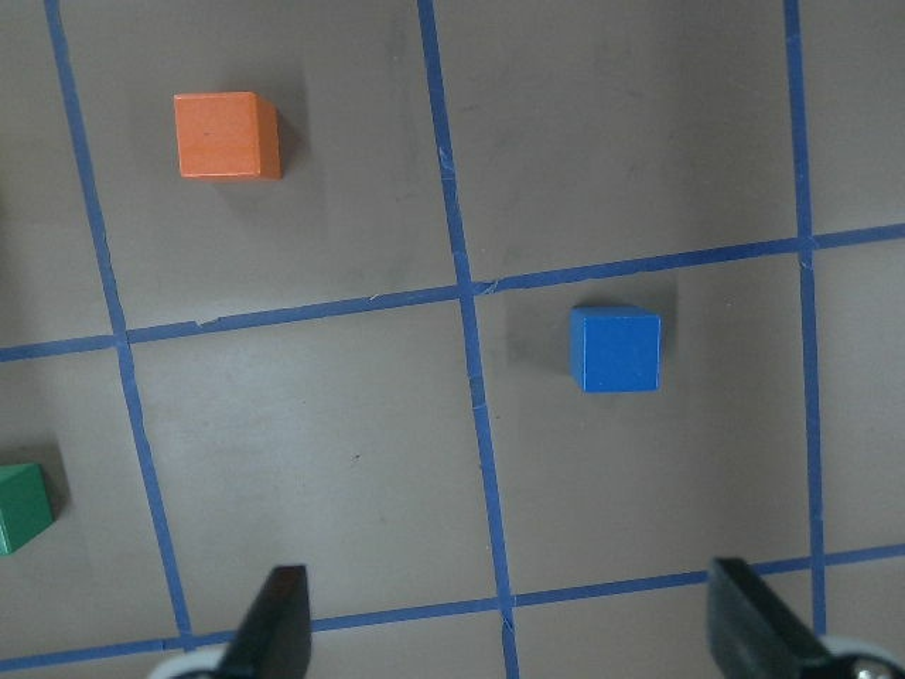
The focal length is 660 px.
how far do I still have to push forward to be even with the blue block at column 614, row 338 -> That'd be 10.2 in.
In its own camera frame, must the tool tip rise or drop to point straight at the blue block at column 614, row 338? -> Go up to aim at the blue block at column 614, row 338.
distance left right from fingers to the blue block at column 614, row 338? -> Looks like 3.4 in right.
